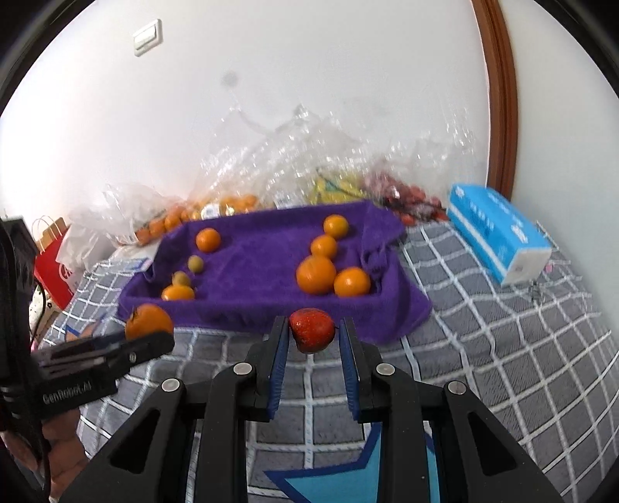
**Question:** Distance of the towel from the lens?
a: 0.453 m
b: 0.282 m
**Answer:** b

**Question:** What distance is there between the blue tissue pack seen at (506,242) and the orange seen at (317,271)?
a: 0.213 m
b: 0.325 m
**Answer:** a

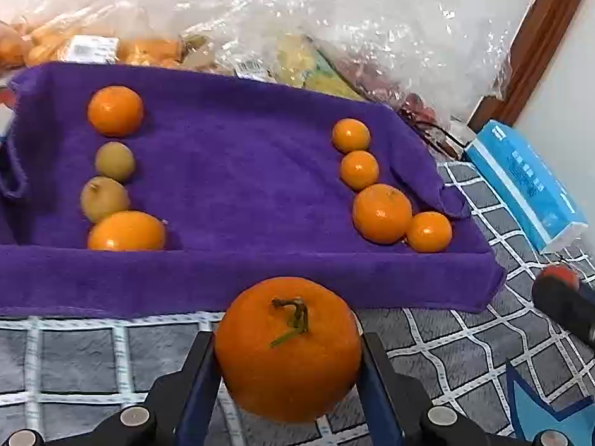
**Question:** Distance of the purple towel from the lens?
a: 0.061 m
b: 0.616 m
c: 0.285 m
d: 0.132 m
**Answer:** c

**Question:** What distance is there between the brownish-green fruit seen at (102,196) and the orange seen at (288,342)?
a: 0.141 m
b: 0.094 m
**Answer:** a

